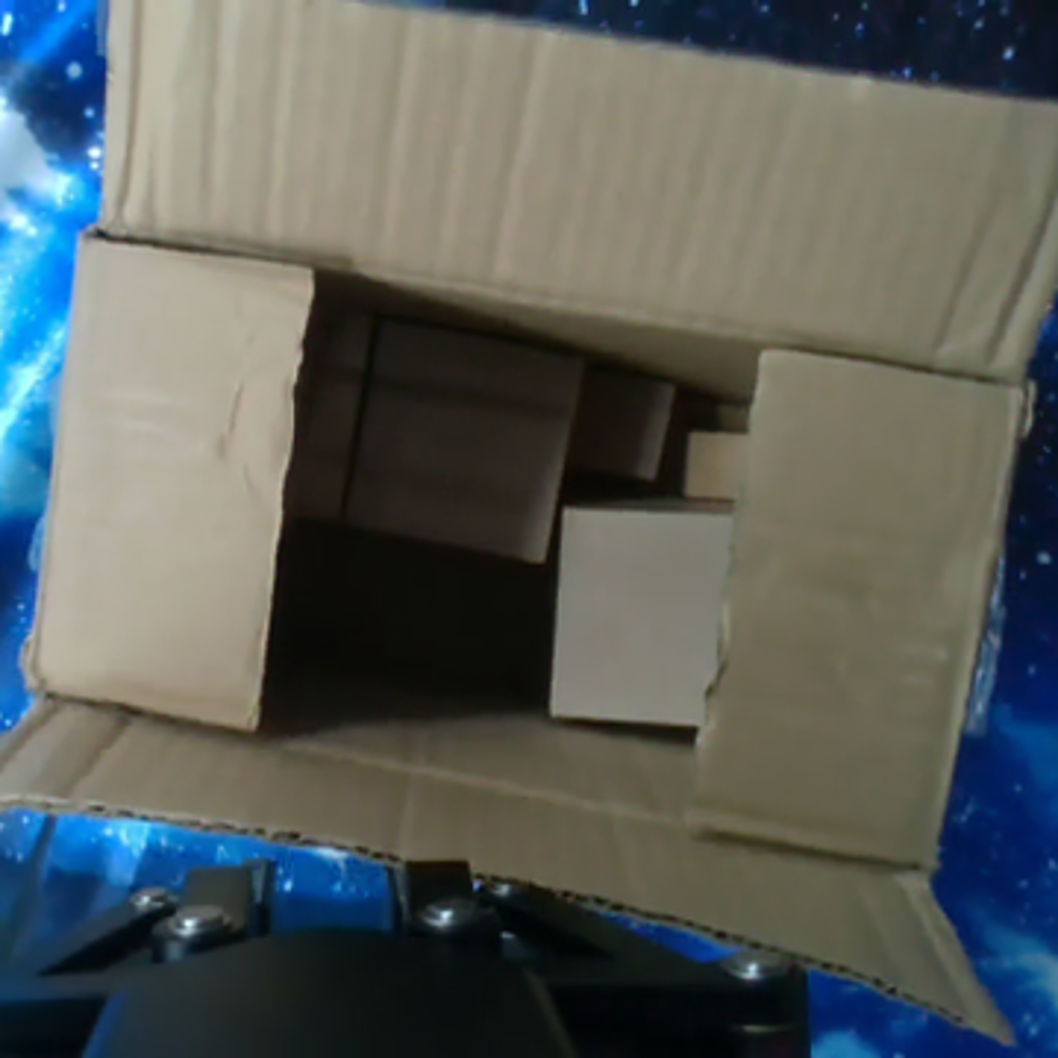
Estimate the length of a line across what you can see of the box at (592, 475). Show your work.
Actual size ≈ 20.8 cm
Endpoints: (70, 365), (996, 561)
Apparent size = √((996 - 70)² + (561 - 365)²) = 947 px
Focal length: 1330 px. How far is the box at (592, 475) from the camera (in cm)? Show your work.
Distance from the camera = focal length · actual size / apparent size = 1330 · 20.8 / 947 = 29.2 cm
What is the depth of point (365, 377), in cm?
37.2
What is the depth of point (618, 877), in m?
0.29
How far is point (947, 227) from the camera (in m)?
0.27
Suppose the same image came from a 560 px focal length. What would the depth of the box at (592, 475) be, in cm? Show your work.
Distance from the camera = focal length · actual size / apparent size = 560 · 20.8 / 947 = 12.3 cm
